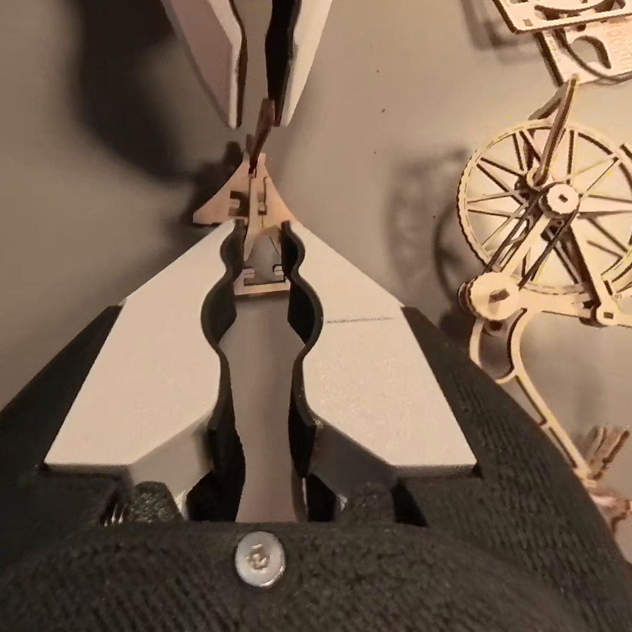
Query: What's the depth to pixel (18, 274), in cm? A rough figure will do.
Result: Roughly 13cm
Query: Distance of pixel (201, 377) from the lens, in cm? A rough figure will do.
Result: Roughly 8cm
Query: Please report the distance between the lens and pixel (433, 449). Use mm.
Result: Roughly 72mm
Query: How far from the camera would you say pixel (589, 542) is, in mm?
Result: Roughly 64mm
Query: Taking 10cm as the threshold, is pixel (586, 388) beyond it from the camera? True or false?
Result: True
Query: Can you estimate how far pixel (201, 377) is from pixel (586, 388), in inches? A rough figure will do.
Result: Roughly 7in
